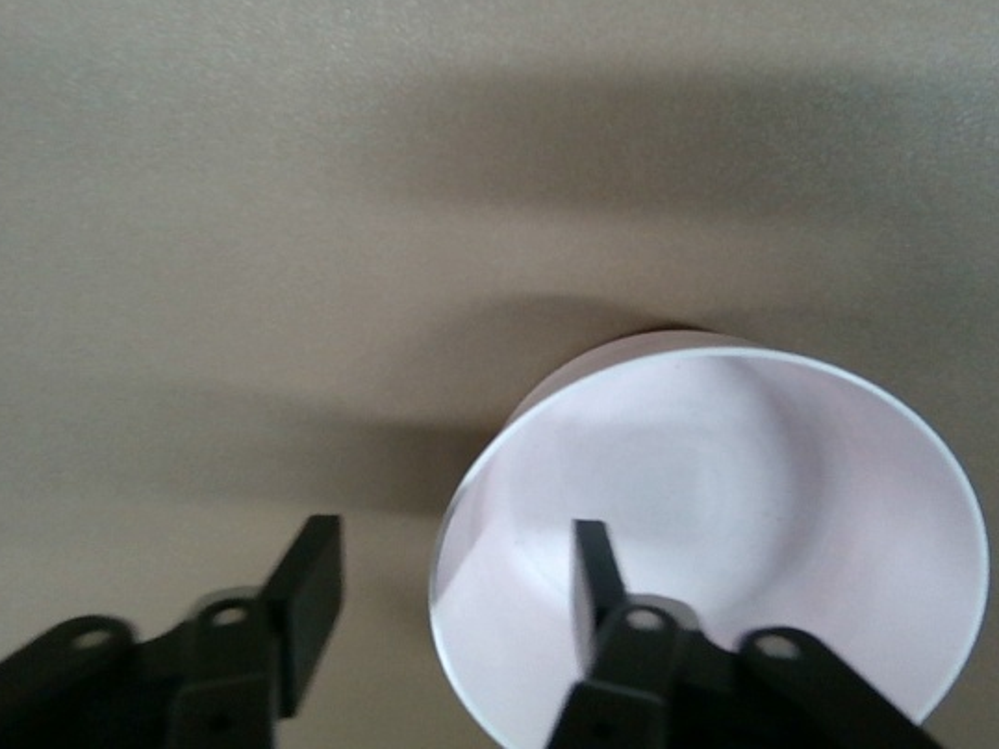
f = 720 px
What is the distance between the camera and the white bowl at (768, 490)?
18.6 centimeters.
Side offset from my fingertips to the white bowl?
8.0 centimeters right.
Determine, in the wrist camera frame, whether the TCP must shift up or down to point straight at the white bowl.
Up.
